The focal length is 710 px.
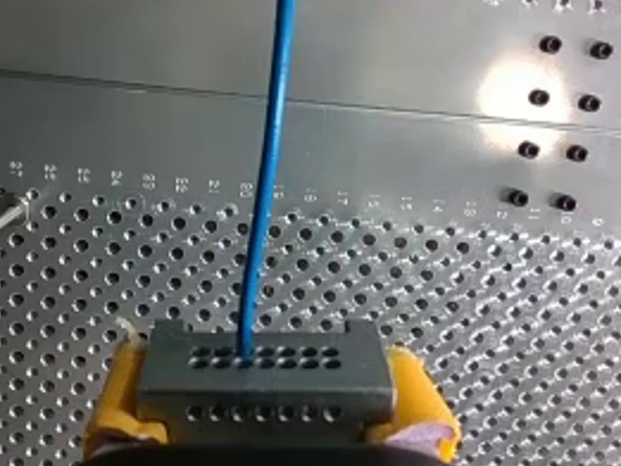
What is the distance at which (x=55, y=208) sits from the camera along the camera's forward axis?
0.433 m

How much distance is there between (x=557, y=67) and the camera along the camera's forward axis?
43.7 centimetres

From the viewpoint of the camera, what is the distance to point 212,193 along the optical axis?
439 millimetres

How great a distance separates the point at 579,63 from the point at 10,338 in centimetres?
38.9

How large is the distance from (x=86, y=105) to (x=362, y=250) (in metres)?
0.190

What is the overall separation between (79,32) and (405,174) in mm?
210

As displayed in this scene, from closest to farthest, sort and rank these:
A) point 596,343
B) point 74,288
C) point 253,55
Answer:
point 253,55 → point 74,288 → point 596,343

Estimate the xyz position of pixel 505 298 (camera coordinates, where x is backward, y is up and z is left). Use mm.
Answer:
(-474, -43, -126)

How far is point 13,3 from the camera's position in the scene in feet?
1.316

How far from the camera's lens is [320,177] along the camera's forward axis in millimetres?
442

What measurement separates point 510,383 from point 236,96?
0.263 meters

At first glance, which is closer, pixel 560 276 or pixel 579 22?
pixel 579 22

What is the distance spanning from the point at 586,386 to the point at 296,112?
269mm

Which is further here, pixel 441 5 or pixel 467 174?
pixel 467 174

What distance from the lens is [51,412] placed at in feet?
1.549

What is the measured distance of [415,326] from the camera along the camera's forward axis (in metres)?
0.474

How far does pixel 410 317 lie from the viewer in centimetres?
47.2

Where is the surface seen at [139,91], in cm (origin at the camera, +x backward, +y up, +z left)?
(-42.0, 8.4, 10.1)

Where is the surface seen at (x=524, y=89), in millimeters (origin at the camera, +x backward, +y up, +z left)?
(-439, 84, -125)

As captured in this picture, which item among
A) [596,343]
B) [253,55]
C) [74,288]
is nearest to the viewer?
[253,55]

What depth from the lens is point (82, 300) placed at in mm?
453

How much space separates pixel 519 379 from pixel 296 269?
0.558 ft

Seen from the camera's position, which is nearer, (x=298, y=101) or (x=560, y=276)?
(x=298, y=101)
